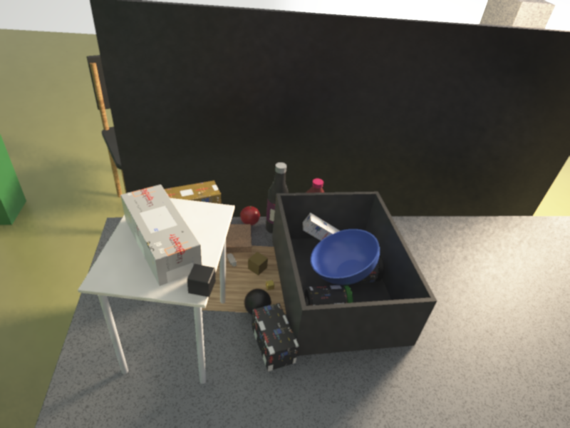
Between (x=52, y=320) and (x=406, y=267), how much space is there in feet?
5.230

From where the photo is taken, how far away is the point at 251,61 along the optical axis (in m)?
1.282

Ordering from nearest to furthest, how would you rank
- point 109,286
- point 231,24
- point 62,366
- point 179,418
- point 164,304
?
point 109,286, point 179,418, point 62,366, point 164,304, point 231,24

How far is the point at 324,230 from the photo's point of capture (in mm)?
1139

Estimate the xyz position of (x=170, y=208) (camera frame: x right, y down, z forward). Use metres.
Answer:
(-0.211, -0.010, 0.753)

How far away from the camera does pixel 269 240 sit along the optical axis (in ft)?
4.066

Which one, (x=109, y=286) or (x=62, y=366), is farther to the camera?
(x=62, y=366)

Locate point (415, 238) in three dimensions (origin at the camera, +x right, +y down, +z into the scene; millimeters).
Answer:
(415, 79, 1305)

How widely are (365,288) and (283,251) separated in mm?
260

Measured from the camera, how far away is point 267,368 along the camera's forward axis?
0.905m

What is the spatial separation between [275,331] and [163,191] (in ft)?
1.277

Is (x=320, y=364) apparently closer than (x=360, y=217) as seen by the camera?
Yes

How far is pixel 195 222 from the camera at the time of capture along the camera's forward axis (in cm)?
82.7

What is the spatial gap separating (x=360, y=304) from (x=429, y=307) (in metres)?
0.163

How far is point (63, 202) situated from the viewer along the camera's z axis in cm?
243.8

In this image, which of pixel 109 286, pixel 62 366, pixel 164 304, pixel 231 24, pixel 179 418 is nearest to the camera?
pixel 109 286

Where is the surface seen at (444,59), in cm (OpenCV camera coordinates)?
(52.8, -50.9, 134.8)

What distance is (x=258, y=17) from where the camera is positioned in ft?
3.945

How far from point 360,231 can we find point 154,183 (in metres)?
0.847

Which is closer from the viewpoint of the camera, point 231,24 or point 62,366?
point 62,366

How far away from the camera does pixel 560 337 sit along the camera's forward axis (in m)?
1.052

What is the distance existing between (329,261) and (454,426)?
0.453 meters

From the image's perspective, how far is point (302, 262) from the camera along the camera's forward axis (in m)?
1.175
